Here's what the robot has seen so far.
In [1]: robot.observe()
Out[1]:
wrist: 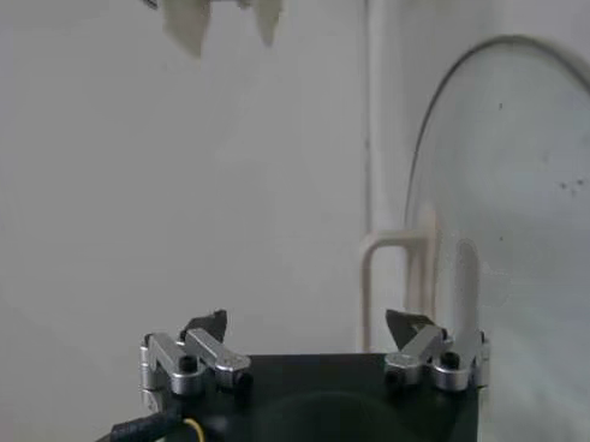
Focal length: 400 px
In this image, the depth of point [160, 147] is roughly 623 millimetres.
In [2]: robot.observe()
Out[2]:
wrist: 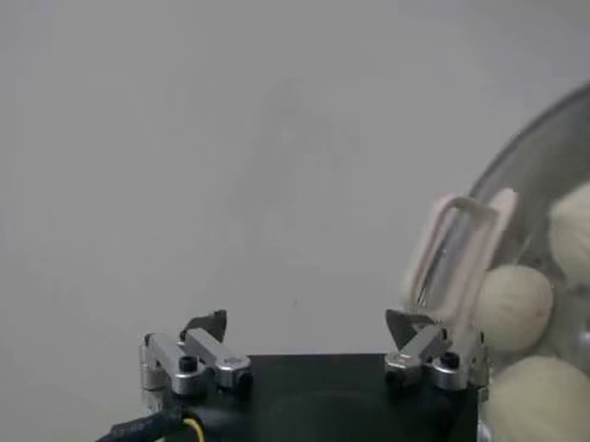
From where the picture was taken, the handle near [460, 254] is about 383 millimetres away.
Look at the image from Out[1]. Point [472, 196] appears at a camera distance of 249 millimetres.
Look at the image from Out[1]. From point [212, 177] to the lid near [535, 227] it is 509 millimetres.
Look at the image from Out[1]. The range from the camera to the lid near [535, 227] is 185 millimetres.
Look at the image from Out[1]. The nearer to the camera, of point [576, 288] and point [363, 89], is point [576, 288].
